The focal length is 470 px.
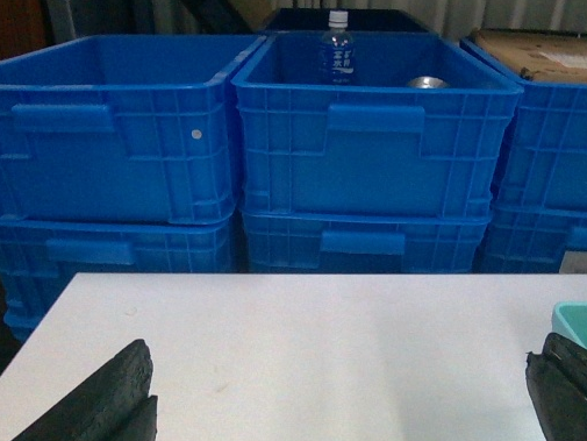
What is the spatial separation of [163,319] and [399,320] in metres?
0.248

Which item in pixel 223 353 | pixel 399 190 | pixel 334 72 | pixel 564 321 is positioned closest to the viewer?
pixel 564 321

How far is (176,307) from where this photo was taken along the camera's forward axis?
511mm

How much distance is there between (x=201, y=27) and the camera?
4.444ft

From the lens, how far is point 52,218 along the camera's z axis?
566mm

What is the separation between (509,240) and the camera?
624mm

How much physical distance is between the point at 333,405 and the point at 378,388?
4.5 centimetres

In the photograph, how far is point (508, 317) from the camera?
0.492 m

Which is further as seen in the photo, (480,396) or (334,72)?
(334,72)

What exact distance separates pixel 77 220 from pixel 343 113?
1.099 ft

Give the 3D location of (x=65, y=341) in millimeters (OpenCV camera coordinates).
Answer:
(-226, 121, 467)

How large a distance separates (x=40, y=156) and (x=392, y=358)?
1.414 ft

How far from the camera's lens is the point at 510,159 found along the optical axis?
0.580 meters

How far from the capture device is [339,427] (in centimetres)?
37.2

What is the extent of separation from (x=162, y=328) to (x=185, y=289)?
0.066 meters

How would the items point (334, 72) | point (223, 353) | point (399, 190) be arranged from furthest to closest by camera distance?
point (334, 72) > point (399, 190) > point (223, 353)

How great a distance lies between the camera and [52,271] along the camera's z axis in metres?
0.594

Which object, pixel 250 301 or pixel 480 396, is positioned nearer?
pixel 480 396

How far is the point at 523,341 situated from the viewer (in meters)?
0.460

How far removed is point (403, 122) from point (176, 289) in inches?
12.34

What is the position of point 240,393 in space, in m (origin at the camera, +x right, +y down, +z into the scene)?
(-0.047, 0.152, 0.406)

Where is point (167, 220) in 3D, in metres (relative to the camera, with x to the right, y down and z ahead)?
(-0.147, 0.001, 0.555)
